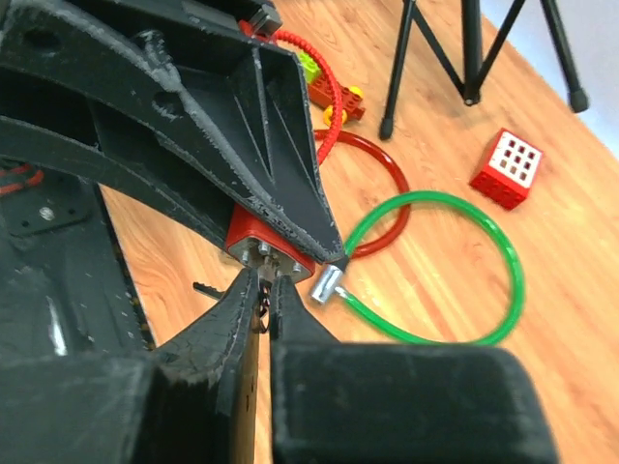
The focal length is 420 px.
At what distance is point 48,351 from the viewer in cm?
32.2

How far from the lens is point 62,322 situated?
1.102 ft

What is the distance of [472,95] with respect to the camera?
21.42 inches

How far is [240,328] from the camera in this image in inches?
3.59

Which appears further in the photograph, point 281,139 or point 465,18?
point 465,18

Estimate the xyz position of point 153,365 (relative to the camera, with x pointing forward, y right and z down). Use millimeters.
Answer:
(39, -15, 13)

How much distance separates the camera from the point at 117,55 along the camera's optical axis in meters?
0.096

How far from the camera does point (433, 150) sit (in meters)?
0.556

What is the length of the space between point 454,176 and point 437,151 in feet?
0.136

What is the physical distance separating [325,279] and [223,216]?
0.257 metres

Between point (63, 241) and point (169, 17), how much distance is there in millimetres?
326

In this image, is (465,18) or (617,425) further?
(465,18)

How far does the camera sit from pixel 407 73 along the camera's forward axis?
2.030 feet

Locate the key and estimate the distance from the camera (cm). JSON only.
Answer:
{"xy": [263, 280], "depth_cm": 13.3}

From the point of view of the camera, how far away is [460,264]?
0.479 metres

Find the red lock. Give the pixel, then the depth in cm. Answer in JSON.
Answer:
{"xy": [250, 233], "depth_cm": 13.8}

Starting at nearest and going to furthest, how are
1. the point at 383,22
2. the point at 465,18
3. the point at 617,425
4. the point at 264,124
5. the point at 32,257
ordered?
the point at 264,124
the point at 32,257
the point at 617,425
the point at 465,18
the point at 383,22

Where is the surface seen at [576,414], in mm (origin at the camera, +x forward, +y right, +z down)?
(429, 266, 182)

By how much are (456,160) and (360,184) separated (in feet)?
0.495
